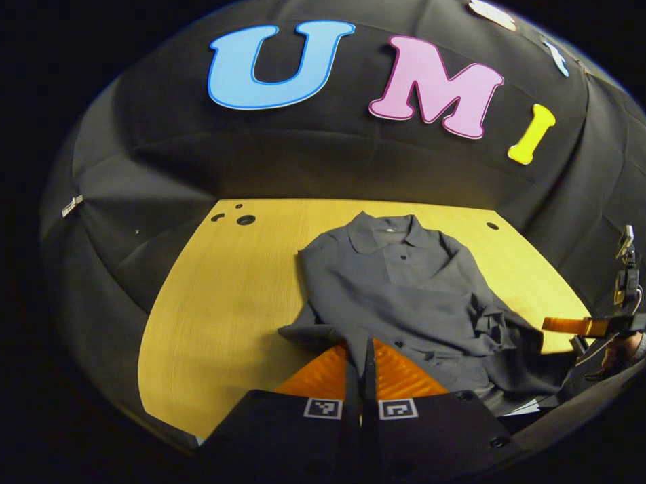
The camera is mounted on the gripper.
the spot at pixel (x=240, y=284) range from camera (cm): 39.4
the spot at pixel (x=281, y=160) range from camera (cm): 52.6
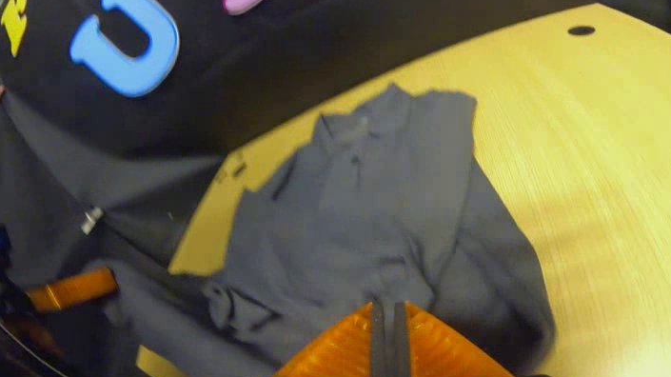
the spot at pixel (x=615, y=317) range from camera (cm): 12.6
the spot at pixel (x=181, y=103) range from camera (cm): 67.3
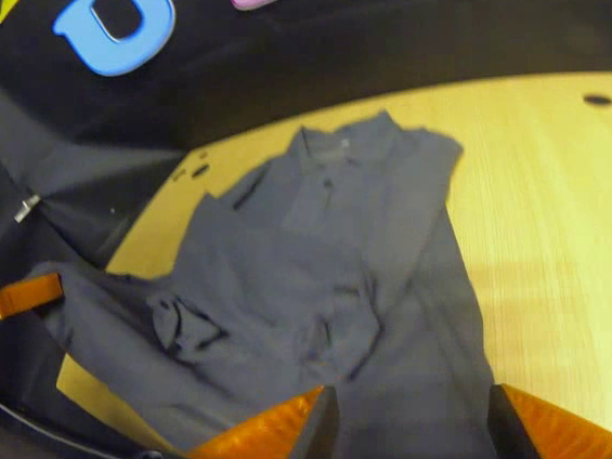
the spot at pixel (x=386, y=240) range from camera (cm): 36.6
the spot at pixel (x=294, y=213) range from camera (cm): 47.9
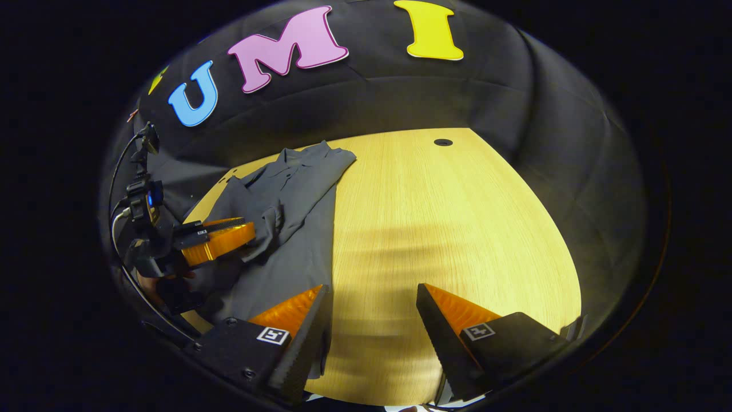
the spot at pixel (x=303, y=266) range from camera (cm): 24.0
the spot at pixel (x=230, y=294) range from camera (cm): 21.1
